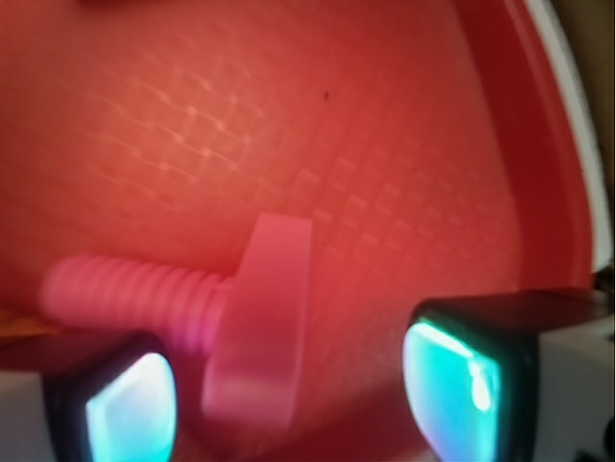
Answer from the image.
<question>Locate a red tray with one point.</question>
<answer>[385, 144]</answer>
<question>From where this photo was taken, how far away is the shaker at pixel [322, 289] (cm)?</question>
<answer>The camera can't see the shaker from here.</answer>
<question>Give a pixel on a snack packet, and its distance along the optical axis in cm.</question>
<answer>I don't see a snack packet.</answer>
